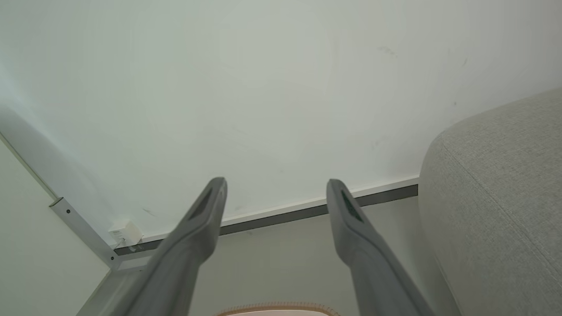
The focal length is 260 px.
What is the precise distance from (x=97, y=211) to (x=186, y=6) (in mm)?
842

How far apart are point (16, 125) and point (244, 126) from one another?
78.5 centimetres

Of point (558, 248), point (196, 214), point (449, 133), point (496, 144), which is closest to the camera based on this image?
point (196, 214)

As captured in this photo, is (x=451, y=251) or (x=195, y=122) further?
(x=195, y=122)

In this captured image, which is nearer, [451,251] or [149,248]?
[451,251]

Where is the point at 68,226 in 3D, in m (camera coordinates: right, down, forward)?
(-0.680, 0.220, 0.778)

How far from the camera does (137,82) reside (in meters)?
0.693

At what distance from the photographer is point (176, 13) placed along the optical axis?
0.599m

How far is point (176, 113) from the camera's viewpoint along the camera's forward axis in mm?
724

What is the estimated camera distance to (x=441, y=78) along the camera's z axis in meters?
0.601

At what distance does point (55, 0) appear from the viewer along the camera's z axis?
24.02 inches

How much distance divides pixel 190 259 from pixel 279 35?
2.004 feet

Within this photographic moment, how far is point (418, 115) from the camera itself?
2.132 ft

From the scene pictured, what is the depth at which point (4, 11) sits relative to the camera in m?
0.633

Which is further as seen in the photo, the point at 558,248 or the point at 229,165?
the point at 229,165

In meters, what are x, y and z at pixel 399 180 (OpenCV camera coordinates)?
(0.349, 0.067, 0.748)

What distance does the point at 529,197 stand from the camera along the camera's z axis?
247mm

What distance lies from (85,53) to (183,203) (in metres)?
0.525

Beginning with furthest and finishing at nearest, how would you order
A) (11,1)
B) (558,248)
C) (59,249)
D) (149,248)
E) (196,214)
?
(149,248)
(59,249)
(11,1)
(558,248)
(196,214)

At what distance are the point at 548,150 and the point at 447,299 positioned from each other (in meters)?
0.373

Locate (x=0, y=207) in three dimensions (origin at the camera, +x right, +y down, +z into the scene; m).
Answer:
(-0.748, 0.130, 0.631)

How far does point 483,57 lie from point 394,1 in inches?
9.49

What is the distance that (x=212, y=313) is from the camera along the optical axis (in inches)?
26.15
